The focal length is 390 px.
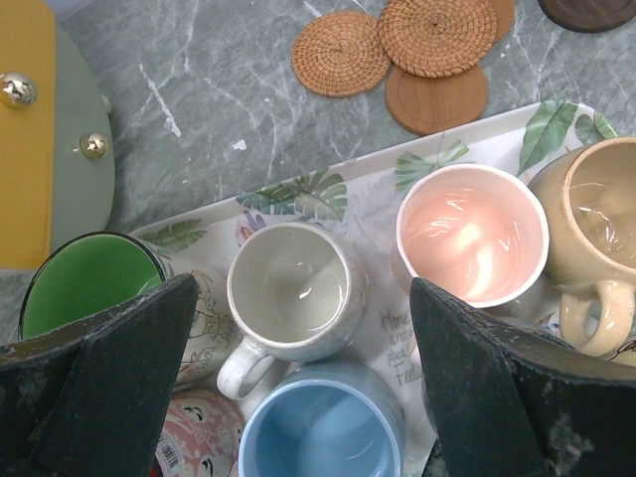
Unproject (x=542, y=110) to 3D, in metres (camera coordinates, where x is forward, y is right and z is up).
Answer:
(0.326, 0.190, 0.110)

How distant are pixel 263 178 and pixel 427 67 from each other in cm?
18.1

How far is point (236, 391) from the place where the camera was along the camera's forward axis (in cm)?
24.1

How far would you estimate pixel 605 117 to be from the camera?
331 mm

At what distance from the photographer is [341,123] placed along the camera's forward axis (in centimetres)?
36.4

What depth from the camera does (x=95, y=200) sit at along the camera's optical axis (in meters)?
0.326

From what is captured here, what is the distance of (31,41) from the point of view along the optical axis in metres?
0.284

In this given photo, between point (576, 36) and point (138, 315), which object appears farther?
point (576, 36)

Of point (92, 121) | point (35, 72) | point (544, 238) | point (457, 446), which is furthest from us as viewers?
point (92, 121)

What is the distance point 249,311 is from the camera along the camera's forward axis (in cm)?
25.6

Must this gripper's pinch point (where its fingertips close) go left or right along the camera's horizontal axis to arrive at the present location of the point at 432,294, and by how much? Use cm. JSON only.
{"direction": "right", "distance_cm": 3.4}

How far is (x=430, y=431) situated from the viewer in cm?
28.4

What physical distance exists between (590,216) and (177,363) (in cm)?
31.1

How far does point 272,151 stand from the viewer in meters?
0.367

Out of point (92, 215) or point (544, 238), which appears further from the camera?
point (92, 215)

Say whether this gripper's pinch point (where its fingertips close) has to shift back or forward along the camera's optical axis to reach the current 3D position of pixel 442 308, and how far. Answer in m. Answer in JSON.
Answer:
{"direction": "back", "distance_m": 0.041}

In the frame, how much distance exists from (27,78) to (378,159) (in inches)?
10.25

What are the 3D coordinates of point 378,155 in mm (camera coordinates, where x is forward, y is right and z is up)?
(334, 52, 74)

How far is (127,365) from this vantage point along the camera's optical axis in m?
0.098

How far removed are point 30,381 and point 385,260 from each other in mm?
275

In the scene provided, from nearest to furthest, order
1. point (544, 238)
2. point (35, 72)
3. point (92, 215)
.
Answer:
1. point (544, 238)
2. point (35, 72)
3. point (92, 215)

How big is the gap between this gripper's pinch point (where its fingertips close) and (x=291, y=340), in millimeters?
135

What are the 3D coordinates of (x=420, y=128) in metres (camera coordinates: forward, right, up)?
(0.346, 0.093, 0.100)

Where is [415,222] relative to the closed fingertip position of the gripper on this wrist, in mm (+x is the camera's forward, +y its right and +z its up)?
(138, 72, 33)

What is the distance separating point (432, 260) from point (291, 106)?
198 mm

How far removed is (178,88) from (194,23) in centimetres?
8.1
